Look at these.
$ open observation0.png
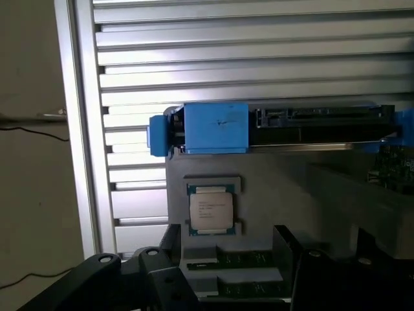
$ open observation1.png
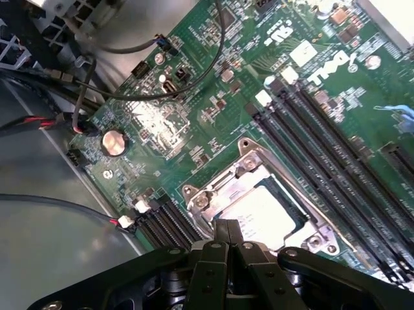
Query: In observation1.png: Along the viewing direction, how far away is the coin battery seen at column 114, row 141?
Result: roughly 20 centimeters
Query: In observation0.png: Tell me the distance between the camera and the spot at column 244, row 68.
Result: roughly 26 centimeters
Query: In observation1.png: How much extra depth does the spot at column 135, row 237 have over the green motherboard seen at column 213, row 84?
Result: roughly 3 centimeters
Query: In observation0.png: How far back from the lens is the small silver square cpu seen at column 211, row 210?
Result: roughly 25 centimeters
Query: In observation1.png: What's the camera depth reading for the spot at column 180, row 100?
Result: roughly 19 centimeters
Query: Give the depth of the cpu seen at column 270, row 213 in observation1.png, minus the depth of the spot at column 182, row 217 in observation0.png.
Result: -9 centimeters
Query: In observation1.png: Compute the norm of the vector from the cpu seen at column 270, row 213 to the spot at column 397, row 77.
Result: roughly 11 centimeters
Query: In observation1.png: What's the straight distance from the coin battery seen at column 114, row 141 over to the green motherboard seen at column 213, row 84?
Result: roughly 9 centimeters
